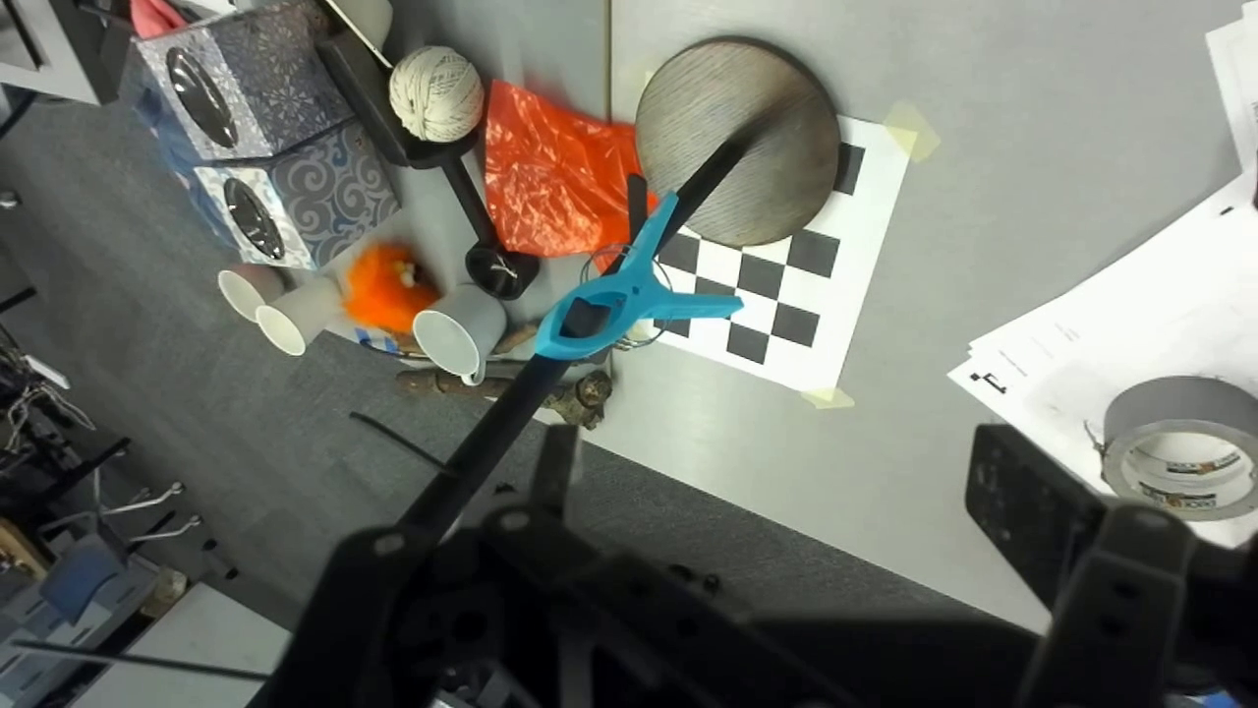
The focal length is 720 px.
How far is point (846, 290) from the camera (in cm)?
62.6
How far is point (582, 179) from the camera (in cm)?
65.4
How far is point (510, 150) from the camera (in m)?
0.661
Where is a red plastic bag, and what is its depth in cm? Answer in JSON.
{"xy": [561, 158], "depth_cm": 64.9}
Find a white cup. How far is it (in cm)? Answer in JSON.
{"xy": [460, 325], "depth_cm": 79.4}
